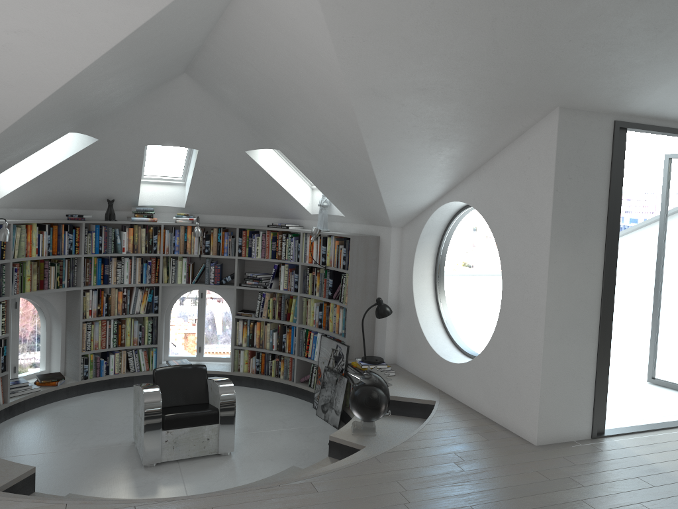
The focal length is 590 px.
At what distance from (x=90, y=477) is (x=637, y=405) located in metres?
4.83

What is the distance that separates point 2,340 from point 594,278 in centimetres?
563

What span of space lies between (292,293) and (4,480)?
3.89 m

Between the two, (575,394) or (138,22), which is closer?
(138,22)

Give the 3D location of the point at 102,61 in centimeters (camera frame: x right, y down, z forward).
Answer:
(-132, -98, 328)

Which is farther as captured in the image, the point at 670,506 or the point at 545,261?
the point at 545,261

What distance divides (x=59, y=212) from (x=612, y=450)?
6.17 metres

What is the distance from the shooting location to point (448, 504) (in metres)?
3.36

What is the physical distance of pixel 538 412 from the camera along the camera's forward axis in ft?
14.0

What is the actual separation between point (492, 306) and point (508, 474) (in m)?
19.6

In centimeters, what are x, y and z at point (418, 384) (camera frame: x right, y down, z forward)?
(76, 142, 566)

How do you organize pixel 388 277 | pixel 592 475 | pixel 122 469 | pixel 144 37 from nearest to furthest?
pixel 144 37 → pixel 592 475 → pixel 122 469 → pixel 388 277

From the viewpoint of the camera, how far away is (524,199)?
4468 mm

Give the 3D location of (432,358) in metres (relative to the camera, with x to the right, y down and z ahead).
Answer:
(0.90, 1.17, 5.65)

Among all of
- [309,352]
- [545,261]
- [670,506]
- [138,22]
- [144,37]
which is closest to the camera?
[138,22]

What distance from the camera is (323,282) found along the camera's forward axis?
6961 millimetres

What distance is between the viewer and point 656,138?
1796 centimetres

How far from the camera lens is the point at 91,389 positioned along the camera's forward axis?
6.99 metres

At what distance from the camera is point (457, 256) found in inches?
1270

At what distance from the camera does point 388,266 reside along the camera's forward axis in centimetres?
628

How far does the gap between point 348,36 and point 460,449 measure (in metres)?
2.88

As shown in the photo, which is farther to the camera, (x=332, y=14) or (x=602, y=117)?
(x=602, y=117)

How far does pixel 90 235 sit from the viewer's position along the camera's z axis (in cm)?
690
